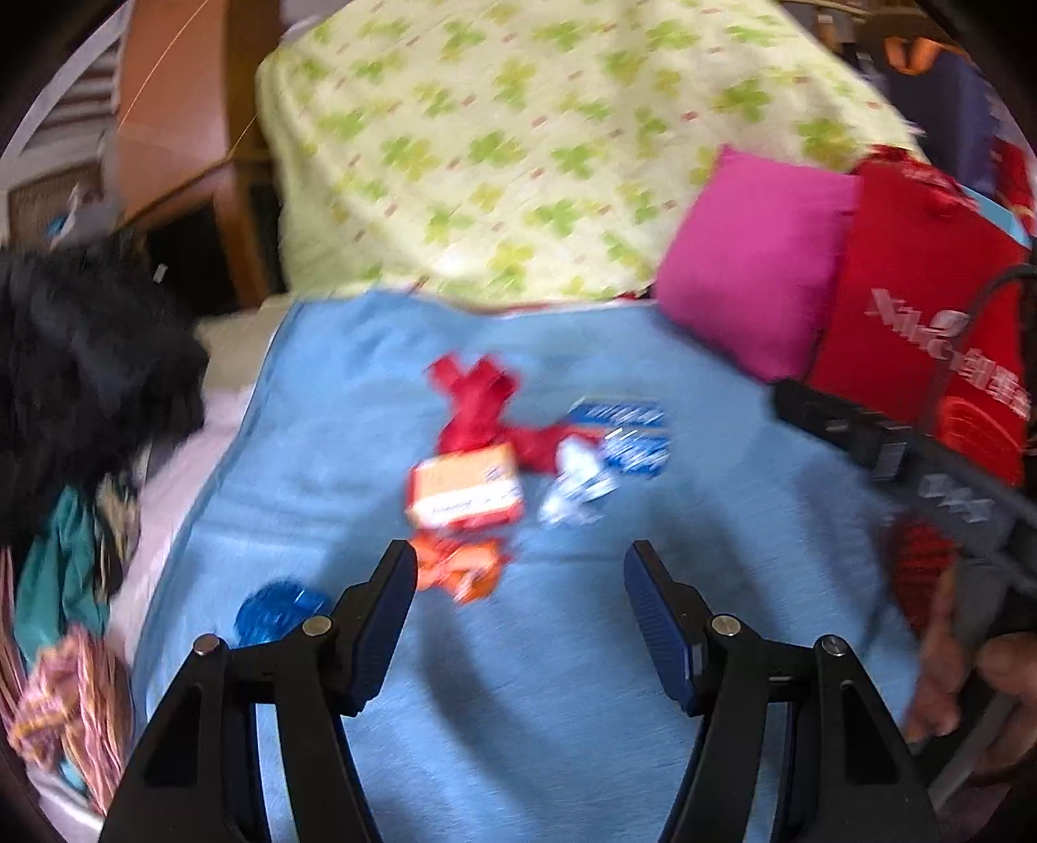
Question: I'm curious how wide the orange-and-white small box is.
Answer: About 6.1 centimeters

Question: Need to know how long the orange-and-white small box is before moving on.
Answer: About 8.8 centimeters

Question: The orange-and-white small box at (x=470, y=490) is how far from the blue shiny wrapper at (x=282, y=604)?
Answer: About 15.7 centimeters

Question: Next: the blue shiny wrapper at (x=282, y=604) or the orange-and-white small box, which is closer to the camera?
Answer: The blue shiny wrapper

